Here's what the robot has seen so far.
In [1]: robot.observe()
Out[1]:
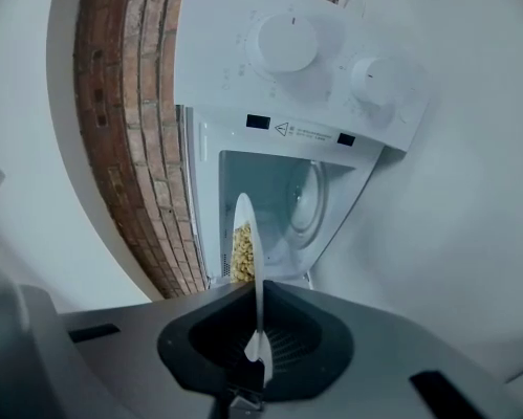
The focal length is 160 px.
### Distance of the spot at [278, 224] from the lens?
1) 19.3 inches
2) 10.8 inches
1) 19.3 inches

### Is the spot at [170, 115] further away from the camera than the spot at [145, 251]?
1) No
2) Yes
1) No

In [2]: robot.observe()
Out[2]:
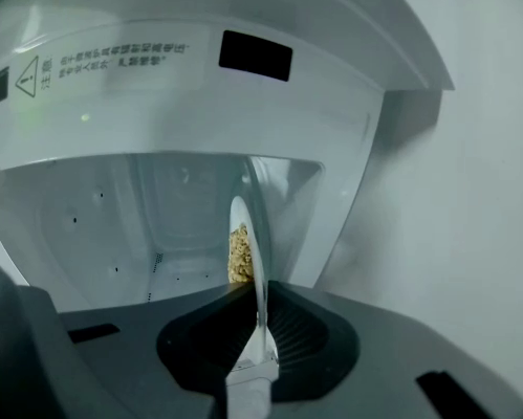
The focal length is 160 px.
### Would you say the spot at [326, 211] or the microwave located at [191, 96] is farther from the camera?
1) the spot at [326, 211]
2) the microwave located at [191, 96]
1) the spot at [326, 211]

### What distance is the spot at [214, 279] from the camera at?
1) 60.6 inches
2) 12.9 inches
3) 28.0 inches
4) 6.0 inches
2) 12.9 inches

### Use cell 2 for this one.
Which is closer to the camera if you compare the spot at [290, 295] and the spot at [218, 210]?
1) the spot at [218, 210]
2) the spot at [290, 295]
2) the spot at [290, 295]

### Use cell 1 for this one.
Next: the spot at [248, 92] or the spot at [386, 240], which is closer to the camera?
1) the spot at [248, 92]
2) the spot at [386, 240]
1) the spot at [248, 92]

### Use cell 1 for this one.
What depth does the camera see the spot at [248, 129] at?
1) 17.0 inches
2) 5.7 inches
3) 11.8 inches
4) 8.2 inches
2) 5.7 inches

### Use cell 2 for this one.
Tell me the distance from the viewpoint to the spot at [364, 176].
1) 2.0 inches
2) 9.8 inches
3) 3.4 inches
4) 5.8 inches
3) 3.4 inches

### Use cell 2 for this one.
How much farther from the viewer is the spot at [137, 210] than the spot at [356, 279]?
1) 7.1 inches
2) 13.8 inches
1) 7.1 inches

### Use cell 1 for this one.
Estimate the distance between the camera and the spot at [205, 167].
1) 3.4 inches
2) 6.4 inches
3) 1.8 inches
2) 6.4 inches

